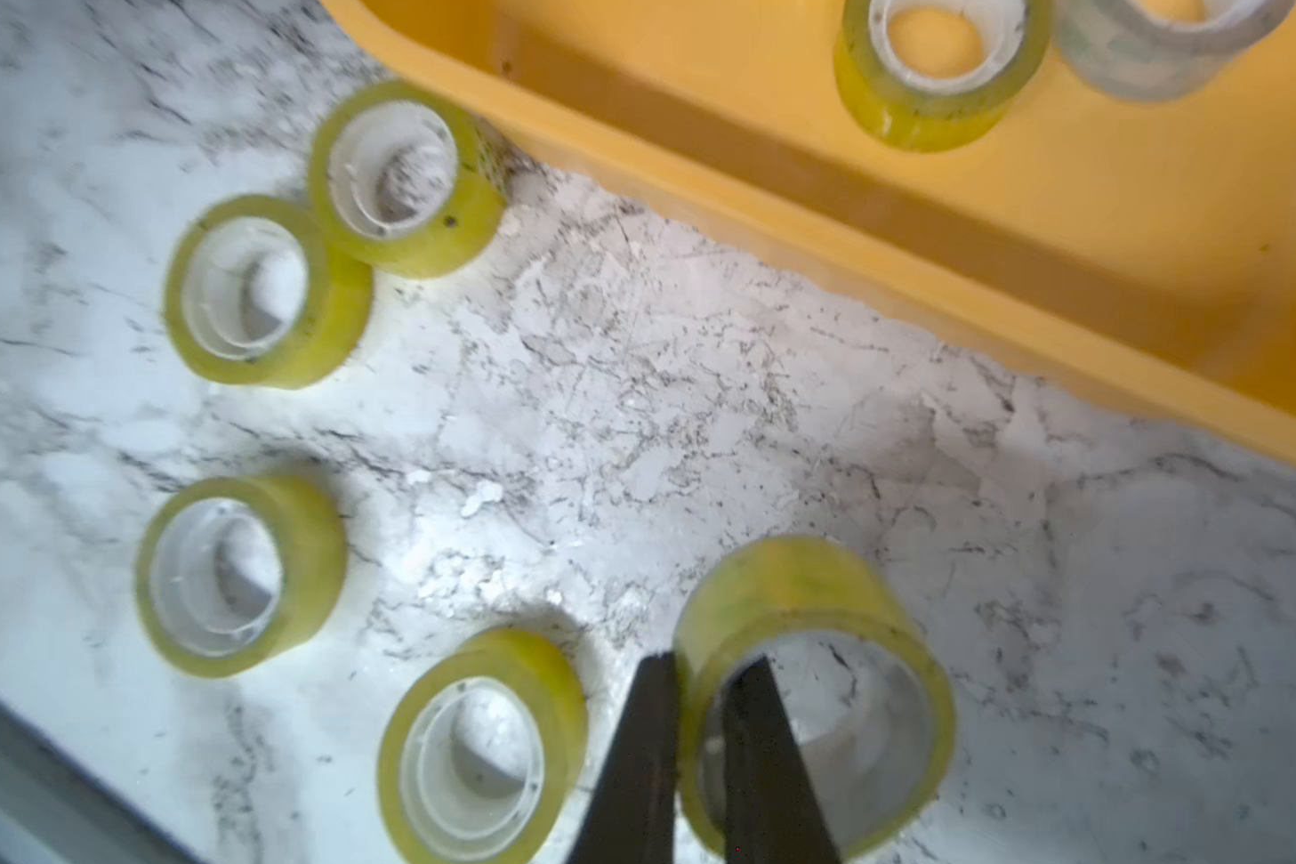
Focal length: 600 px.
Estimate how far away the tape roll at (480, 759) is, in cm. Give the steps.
Real size: about 4.5 cm
Edges: (394, 711), (564, 800)
Size in pixels = sqrt((564 - 394)^2 + (800 - 711)^2) = 192 px
Depth = focal length * real size / size in pixels = 600 * 4.5 / 192 = 14.1 cm
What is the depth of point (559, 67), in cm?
17.3
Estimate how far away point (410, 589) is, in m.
0.162
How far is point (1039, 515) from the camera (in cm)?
14.9
